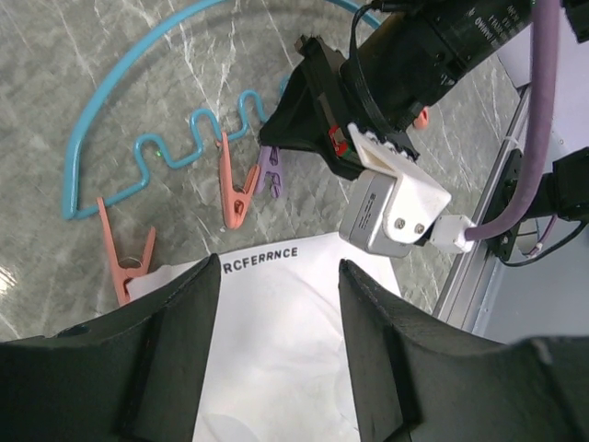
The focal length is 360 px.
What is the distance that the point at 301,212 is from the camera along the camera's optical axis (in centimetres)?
33.9

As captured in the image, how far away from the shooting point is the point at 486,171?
547mm

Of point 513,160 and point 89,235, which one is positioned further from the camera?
point 513,160

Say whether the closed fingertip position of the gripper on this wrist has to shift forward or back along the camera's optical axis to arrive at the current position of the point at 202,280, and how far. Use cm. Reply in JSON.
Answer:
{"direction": "back", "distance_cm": 2.8}

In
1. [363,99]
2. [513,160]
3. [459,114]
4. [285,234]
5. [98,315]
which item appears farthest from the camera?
[513,160]

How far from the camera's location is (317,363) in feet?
1.06

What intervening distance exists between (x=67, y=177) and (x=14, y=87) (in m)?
0.06

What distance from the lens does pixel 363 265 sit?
0.37 meters

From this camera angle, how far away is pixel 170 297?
99 millimetres

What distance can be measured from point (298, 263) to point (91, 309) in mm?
168

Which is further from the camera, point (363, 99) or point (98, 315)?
point (98, 315)

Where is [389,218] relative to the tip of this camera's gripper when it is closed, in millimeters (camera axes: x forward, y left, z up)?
(33, -55, 20)

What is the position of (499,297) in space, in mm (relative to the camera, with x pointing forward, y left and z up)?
(510, -294, -106)

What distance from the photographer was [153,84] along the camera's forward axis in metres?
0.28

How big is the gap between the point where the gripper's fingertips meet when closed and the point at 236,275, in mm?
151

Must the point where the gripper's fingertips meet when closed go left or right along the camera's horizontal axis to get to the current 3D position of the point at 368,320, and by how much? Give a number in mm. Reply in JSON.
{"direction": "right", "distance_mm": 25}

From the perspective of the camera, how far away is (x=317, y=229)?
348 millimetres

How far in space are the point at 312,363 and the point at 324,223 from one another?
130 millimetres

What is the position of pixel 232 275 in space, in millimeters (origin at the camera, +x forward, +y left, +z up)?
(290, 49, -42)

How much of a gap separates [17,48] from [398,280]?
1.261 ft

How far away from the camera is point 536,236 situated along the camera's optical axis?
23.82 inches

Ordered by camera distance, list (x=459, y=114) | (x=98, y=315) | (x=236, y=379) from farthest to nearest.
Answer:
(x=459, y=114) > (x=236, y=379) > (x=98, y=315)

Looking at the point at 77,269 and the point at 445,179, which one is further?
the point at 445,179

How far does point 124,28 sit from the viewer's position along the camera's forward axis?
0.27 metres

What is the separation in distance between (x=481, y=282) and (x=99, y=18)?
516 millimetres

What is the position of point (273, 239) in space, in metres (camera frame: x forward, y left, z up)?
(0.318, 0.017, -0.015)

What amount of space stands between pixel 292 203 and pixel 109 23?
201 mm
